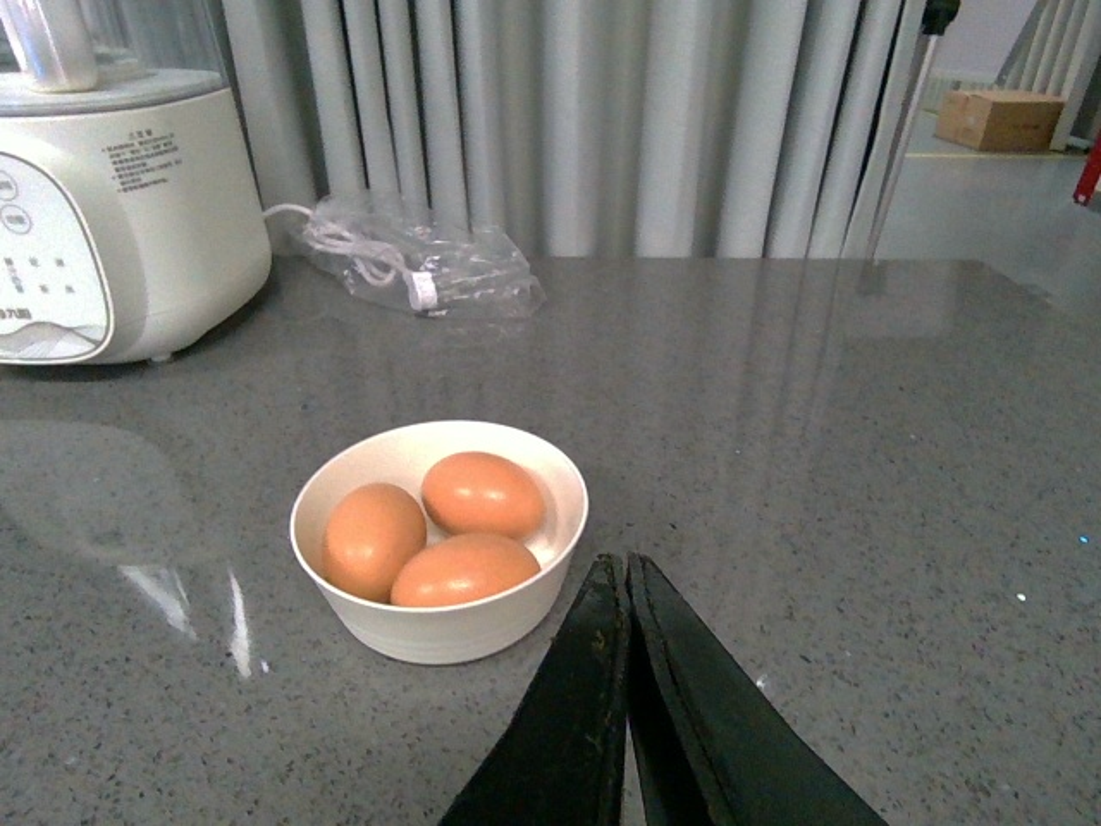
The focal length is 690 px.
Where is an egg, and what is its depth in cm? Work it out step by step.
Location: (460, 568)
Opposite edges: (393, 590), (526, 549)
Apparent size = √((526 − 393)² + (590 − 549)²) = 139 px
Physical size ≈ 5.2 cm
Depth = focal length × physical size / apparent size = 690 × 5.2 / 139 = 25.8 cm
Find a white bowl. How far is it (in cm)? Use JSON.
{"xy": [468, 632], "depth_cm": 24.4}
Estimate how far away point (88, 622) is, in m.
0.285
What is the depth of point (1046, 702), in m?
0.254
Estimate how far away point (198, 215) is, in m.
0.452
